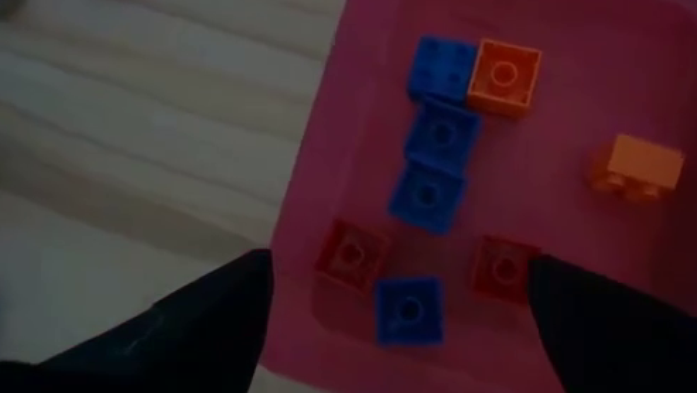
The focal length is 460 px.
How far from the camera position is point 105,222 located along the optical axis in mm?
291

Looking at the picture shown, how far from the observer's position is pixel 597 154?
240mm

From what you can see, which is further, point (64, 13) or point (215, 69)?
point (64, 13)

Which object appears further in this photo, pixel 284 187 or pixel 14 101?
pixel 14 101

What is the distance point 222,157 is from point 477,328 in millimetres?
178

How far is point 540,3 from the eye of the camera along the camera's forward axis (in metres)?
0.27

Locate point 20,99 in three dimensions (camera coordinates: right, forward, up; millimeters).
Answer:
(-221, 312, 65)

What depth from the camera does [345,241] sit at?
250 mm

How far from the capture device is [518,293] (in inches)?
8.94

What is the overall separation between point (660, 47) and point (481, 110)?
10.6 cm

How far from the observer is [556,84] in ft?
0.84

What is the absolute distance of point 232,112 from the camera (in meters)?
0.29

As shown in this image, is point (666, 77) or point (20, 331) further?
point (20, 331)

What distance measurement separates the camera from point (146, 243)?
0.936 feet

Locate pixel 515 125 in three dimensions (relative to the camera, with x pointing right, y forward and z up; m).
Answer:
(0.095, 0.258, 0.041)

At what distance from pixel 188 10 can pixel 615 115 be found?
26.9 cm

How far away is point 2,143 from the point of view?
310 millimetres

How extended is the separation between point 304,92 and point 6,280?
0.735 feet

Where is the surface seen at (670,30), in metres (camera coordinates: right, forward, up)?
(0.182, 0.250, 0.094)

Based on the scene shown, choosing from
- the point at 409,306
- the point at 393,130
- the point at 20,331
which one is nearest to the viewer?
the point at 409,306

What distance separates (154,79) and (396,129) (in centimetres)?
16.0

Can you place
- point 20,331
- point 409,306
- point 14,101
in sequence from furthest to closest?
point 14,101
point 20,331
point 409,306

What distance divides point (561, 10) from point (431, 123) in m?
0.11
